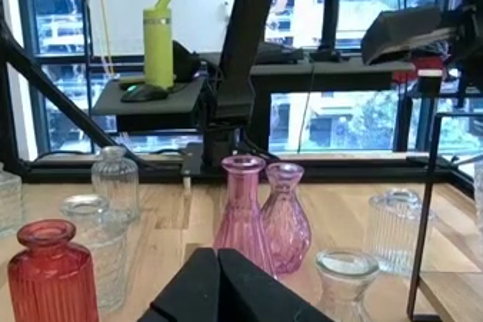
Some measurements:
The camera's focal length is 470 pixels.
Distance the end effector must still advance to come level with the ribbed pink vase at 240,235?
[A] 7.7cm
[B] 4.3cm
[C] 24.9cm
[D] 13.9cm
C
Distance of the red vase at 49,271 from the lens?
[A] 9.8cm
[B] 27.3cm
[C] 45.7cm
[D] 16.3cm
B
Which direction along the image's vertical axis must the gripper shift to point at the red vase at 49,271?
[A] up
[B] down
B
Left of the end effector or right of it, where's the ribbed pink vase at 240,235?
[A] left
[B] right
B
how far left-right is the red vase at 49,271 relative to the hand
[A] 8.6cm to the right
[B] 8.6cm to the left
B
